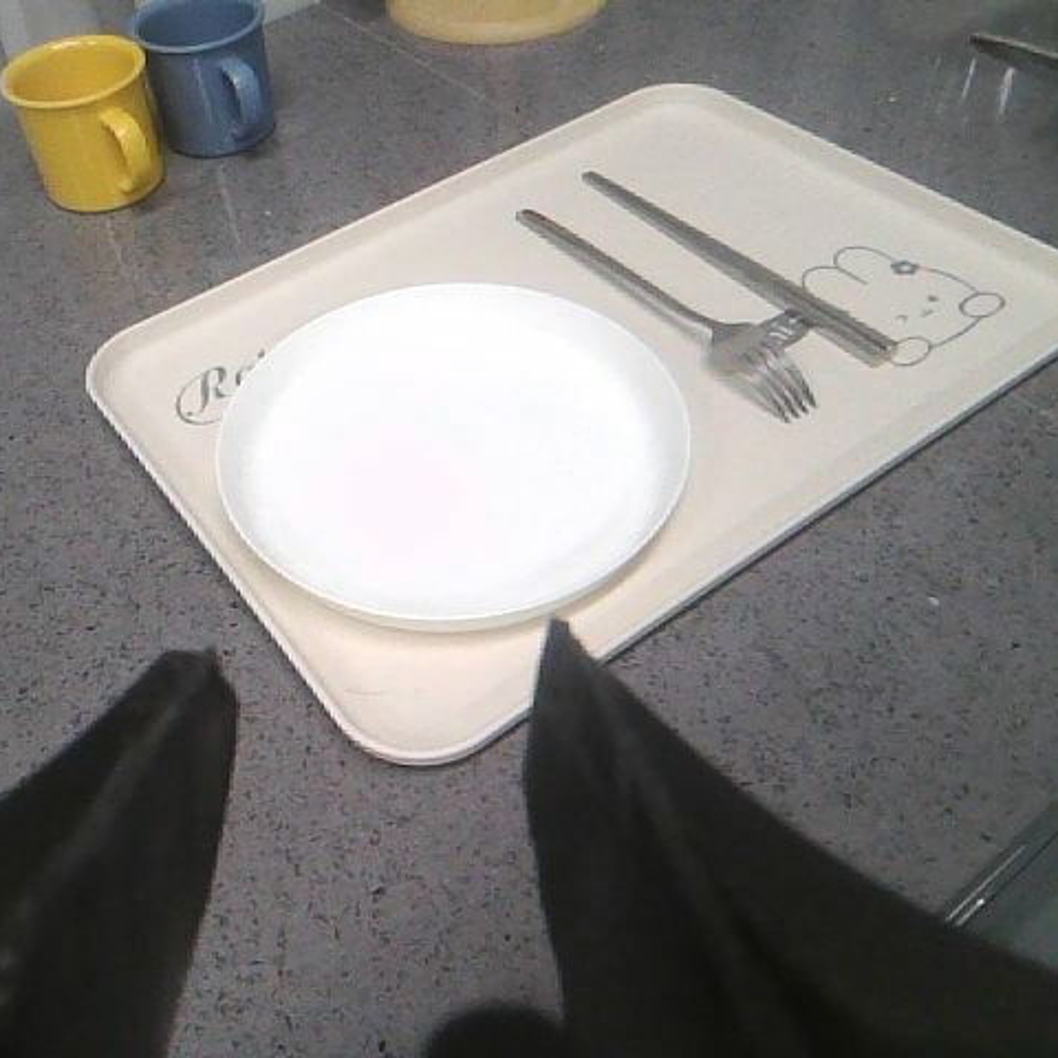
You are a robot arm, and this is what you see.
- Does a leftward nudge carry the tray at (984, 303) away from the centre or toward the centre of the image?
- Toward the centre.
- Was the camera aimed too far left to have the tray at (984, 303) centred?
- Yes.
